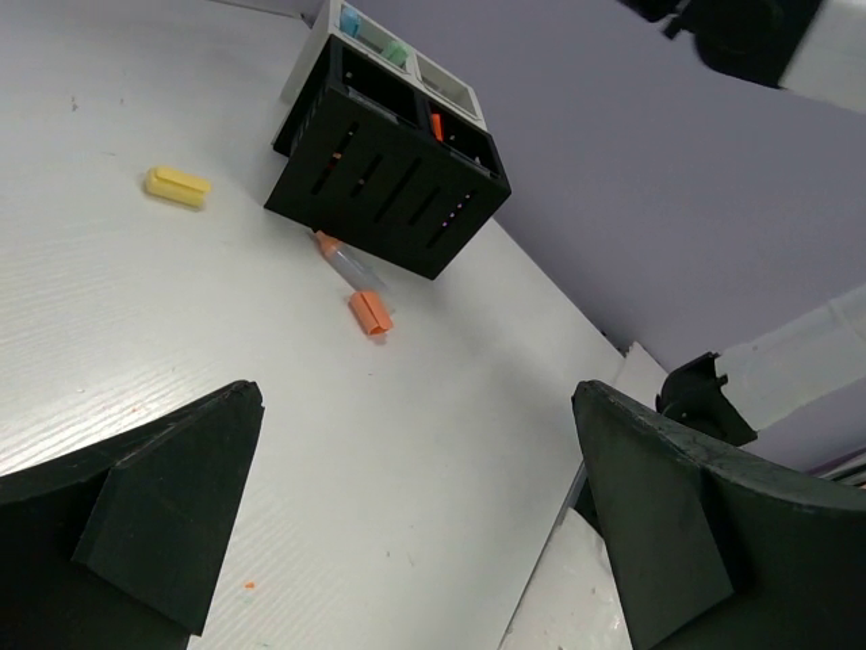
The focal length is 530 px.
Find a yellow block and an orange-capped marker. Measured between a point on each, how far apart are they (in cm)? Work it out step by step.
Yellow block: pixel (179, 184), depth ≈ 40.2 cm
Orange-capped marker: pixel (355, 283), depth ≈ 47.8 cm
Offset across the image ≈ 14.1 cm
Depth offset = 47.8 - 40.2 = 7.6 cm
Straight-line distance = √(offset across the image² + depth offset²) = √(14.1² + 7.6²) = 16.0 cm
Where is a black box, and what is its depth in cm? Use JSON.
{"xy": [394, 182], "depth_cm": 46.9}
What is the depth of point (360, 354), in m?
0.43
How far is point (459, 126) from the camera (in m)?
0.53
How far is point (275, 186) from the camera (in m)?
0.46
